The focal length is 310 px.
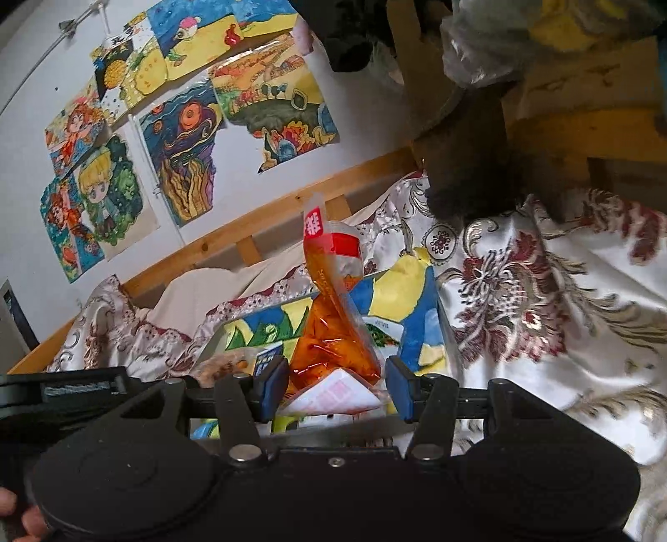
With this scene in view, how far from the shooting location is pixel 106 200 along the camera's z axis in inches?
30.33

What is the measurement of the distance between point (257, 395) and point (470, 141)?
0.383m

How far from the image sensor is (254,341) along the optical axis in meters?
0.482

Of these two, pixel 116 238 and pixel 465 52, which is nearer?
pixel 465 52

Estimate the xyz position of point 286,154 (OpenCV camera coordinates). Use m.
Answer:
(-0.138, -0.358, 0.777)

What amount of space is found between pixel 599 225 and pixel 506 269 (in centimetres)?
11.2

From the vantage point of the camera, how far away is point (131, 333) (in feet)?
2.128

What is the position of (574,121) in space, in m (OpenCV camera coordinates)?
(0.271, -0.190, 0.240)

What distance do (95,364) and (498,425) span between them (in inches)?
29.54

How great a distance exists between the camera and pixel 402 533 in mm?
36

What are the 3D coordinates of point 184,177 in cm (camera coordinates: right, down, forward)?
(-44.0, -31.6, 77.7)

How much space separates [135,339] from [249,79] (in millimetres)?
742

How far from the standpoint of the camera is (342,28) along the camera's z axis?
35.6 cm

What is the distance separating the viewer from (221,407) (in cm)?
7.5

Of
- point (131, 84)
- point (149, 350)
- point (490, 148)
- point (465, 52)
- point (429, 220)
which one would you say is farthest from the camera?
point (131, 84)

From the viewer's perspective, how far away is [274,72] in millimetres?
691

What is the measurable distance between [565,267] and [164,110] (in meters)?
0.986

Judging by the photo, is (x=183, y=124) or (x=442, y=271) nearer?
(x=442, y=271)

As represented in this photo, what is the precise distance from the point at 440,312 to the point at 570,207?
8.00 inches

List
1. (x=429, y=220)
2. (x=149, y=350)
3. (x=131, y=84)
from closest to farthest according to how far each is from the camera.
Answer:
(x=429, y=220) < (x=149, y=350) < (x=131, y=84)

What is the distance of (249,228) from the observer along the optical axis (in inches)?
30.74

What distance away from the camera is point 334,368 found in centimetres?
13.0

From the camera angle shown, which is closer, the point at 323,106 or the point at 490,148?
the point at 490,148
